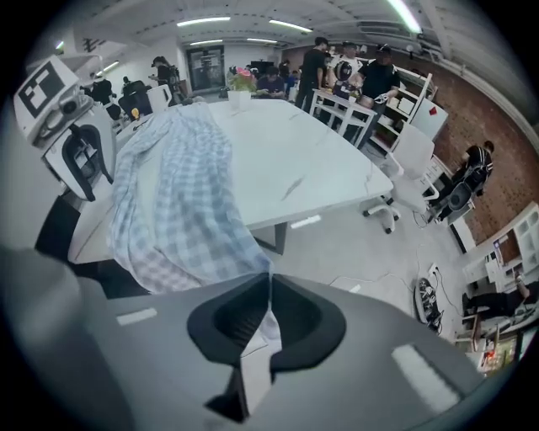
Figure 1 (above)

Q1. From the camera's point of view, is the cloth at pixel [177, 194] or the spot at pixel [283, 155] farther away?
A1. spot at pixel [283, 155]

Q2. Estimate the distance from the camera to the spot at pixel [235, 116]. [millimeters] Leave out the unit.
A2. 348

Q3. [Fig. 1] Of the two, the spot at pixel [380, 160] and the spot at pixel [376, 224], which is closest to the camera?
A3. spot at pixel [376, 224]

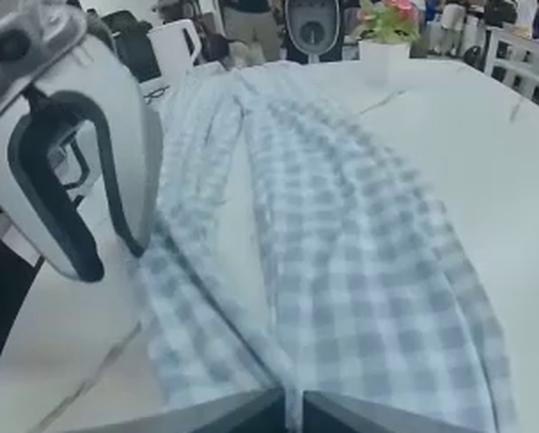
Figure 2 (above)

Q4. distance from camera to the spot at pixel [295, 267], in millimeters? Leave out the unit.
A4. 166

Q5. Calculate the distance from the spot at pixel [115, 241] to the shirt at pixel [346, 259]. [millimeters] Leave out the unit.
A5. 202

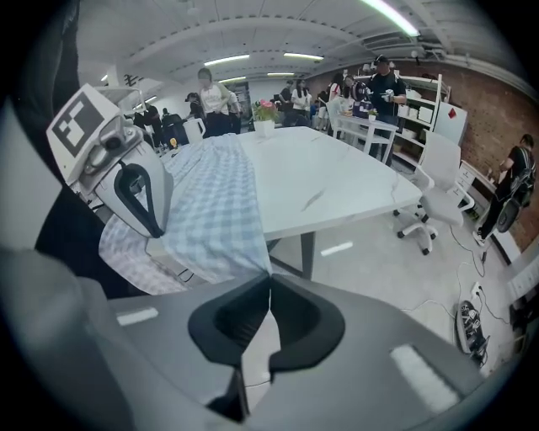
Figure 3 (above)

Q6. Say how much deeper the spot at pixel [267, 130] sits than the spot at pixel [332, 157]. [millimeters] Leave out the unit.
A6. 200

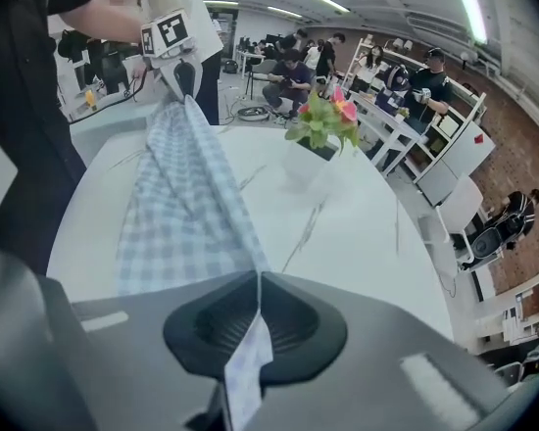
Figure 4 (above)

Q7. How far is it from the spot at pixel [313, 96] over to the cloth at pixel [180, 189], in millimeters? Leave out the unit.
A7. 230

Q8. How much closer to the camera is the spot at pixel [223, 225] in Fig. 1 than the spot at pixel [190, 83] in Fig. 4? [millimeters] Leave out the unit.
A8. 102

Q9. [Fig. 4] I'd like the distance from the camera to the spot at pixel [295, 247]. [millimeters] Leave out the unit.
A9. 199

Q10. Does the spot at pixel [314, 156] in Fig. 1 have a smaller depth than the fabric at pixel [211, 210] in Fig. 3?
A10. No.

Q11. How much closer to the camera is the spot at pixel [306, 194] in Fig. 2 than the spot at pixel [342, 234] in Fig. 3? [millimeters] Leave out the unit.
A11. 763

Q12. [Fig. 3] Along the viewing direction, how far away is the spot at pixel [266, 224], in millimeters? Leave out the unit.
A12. 152

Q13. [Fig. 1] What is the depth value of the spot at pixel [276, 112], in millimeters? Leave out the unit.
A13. 402

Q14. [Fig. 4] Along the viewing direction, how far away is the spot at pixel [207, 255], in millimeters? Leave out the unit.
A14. 154

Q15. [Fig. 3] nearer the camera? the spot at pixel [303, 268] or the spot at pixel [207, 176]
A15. spot at pixel [207, 176]

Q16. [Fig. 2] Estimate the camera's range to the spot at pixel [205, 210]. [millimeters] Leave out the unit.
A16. 240

